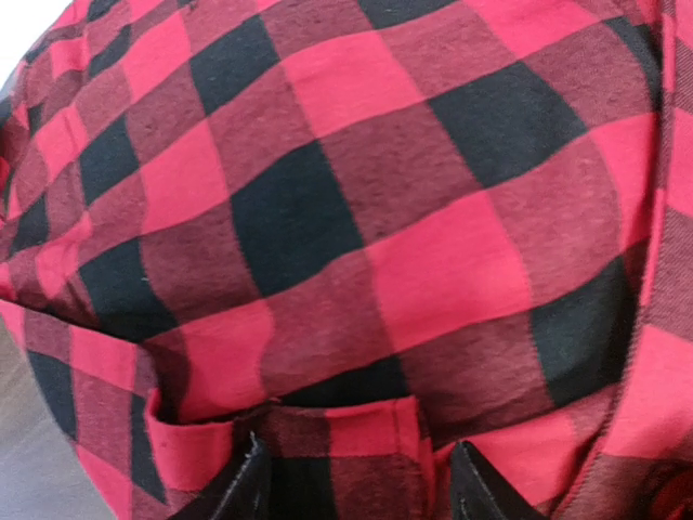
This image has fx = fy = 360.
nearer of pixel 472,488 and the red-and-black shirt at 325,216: pixel 472,488
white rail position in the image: no white rail visible
